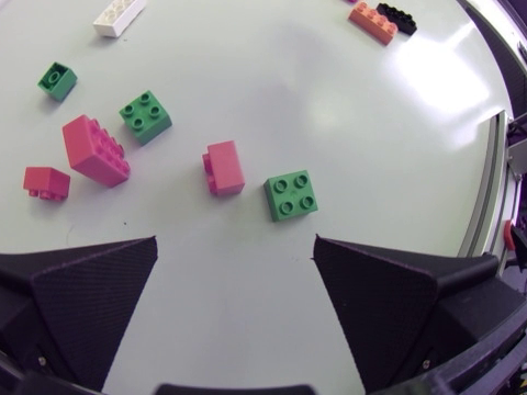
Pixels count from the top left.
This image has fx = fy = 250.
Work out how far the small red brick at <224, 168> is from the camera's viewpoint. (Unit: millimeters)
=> Maybe 164 mm.
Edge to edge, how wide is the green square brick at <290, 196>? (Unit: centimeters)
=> 3.3 cm or so.
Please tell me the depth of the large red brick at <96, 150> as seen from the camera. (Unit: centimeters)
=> 13.4 cm.
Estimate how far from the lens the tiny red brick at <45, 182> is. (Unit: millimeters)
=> 155 mm from the camera.
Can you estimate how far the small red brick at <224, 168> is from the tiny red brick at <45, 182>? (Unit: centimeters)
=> Close to 14.1 cm.
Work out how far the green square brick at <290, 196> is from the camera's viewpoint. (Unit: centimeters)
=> It's 17.4 cm away.
